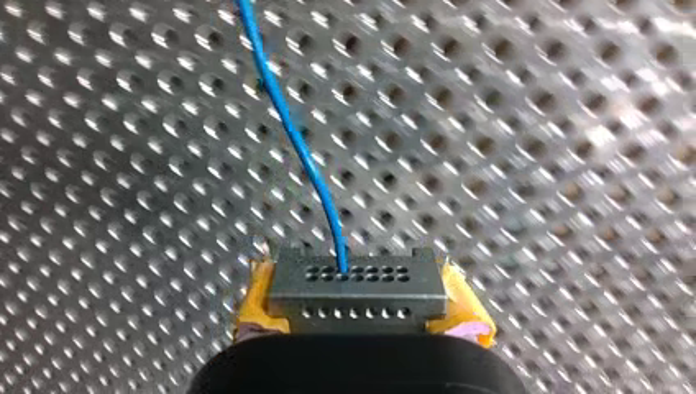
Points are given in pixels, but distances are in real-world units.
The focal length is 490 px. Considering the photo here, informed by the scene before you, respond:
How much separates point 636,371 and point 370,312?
7.95 inches

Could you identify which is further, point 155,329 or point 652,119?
point 155,329

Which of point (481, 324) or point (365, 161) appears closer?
point (481, 324)

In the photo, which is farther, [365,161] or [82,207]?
[82,207]

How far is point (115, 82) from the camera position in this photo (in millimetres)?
228

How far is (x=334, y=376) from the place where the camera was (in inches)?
2.98

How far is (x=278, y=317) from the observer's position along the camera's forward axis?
4.61 inches

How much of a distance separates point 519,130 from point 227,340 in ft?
0.637

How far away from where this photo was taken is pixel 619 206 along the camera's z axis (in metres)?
0.215

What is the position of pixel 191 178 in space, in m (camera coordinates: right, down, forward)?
(-0.078, -0.016, 0.243)

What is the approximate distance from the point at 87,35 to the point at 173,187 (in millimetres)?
77

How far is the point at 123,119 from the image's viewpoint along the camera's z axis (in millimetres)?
235

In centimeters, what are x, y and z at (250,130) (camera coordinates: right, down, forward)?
(-4.6, -3.7, 22.9)

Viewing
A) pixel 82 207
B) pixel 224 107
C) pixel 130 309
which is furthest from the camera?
pixel 130 309

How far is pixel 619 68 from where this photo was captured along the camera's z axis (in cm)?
19.2

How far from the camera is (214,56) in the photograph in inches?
8.50

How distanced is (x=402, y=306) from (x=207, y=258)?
6.82 inches

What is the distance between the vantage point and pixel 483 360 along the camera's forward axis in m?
0.080

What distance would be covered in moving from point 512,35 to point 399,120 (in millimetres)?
55

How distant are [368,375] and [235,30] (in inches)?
6.91

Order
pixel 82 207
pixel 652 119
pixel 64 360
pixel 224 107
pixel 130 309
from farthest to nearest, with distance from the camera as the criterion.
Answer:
pixel 64 360 → pixel 130 309 → pixel 82 207 → pixel 224 107 → pixel 652 119

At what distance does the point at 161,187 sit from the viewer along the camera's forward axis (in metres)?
0.249

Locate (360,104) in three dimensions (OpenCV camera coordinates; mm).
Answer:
(4, -46, 214)
